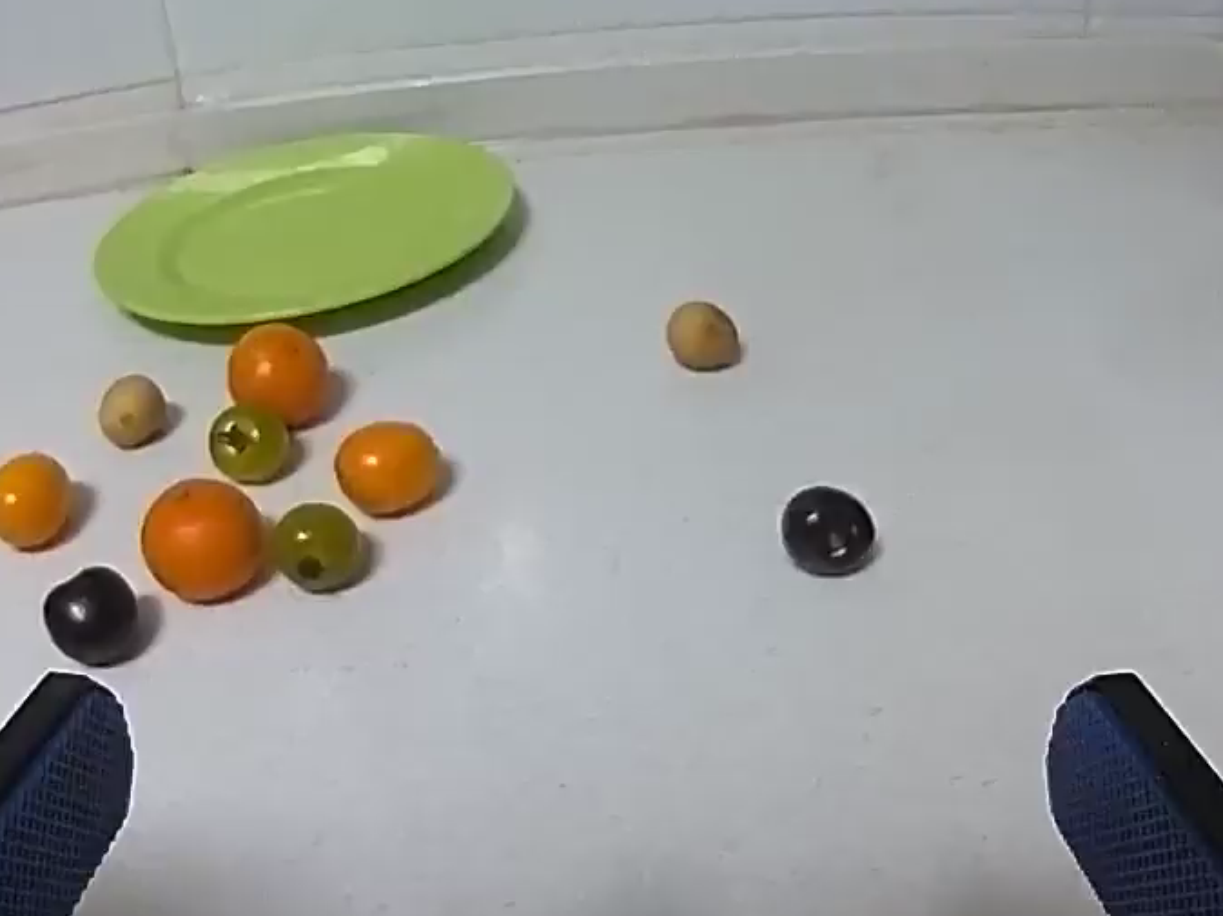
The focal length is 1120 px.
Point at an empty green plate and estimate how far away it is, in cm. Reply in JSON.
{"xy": [305, 229], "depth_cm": 57.0}
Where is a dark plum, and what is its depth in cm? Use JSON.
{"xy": [91, 613], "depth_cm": 30.7}
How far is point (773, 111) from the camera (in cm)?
66.9
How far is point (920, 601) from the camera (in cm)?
31.8
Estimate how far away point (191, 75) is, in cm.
65.3
